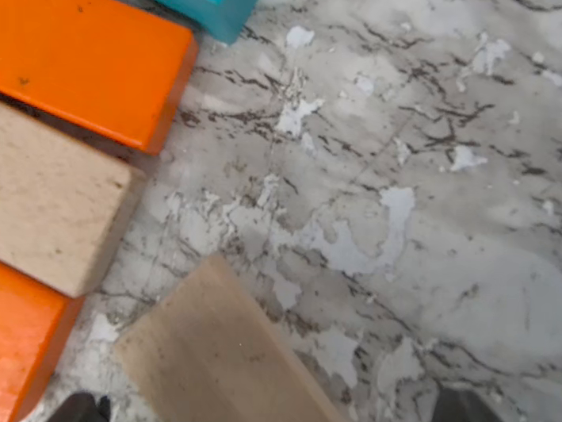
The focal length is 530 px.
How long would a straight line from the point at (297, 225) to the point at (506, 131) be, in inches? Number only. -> 2.2
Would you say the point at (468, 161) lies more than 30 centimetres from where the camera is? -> No
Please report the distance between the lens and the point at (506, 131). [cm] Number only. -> 13.3
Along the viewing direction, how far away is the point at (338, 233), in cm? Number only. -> 13.1
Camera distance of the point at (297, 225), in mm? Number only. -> 131
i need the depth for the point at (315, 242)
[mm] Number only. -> 131
